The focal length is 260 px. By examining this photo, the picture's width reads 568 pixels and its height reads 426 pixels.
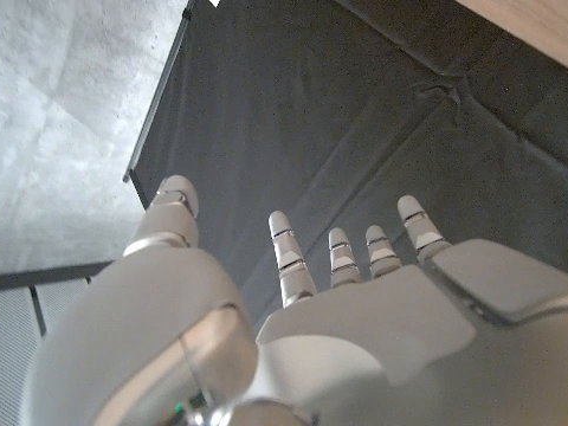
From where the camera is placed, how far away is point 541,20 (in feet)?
0.948

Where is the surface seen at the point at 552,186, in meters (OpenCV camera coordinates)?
(0.366, -0.033, 0.330)

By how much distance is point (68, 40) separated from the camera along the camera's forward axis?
2.686 ft

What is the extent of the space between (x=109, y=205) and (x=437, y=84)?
1323 mm

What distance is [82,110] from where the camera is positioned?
945 mm

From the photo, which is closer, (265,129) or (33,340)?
(265,129)

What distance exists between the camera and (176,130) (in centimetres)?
84.7

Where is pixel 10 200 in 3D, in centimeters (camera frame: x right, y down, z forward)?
(-95.8, -3.8, 101.6)

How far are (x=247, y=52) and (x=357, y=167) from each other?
402 mm

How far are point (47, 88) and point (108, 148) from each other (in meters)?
0.244

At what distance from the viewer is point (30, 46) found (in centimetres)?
78.6

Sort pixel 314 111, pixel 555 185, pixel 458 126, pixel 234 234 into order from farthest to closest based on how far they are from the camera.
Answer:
1. pixel 234 234
2. pixel 314 111
3. pixel 458 126
4. pixel 555 185

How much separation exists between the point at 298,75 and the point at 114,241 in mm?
1285

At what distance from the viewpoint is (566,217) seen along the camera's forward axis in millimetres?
318

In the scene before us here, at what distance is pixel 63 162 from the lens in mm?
1023

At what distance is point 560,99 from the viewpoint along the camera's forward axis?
1.094 ft

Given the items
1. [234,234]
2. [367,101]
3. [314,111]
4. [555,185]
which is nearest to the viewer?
[555,185]

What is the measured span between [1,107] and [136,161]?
13.52 inches

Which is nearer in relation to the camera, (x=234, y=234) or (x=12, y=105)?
(x=234, y=234)

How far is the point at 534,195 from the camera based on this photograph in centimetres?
33.9

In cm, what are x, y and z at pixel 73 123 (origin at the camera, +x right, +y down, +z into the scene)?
(-70.0, -27.5, 95.7)

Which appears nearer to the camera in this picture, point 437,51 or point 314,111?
point 437,51

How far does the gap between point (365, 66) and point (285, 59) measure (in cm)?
19.0
